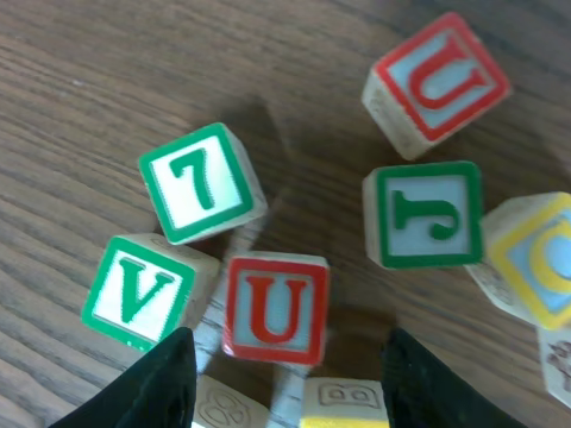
| the surface at 520,277 camera range | 11 cm |
| distance from the surface at 351,215 to the surface at 446,98 | 5 cm |
| lens-to-surface at 85,168 distance | 15 cm |
| line length the surface at 27,403 to the surface at 82,268 | 6 cm |
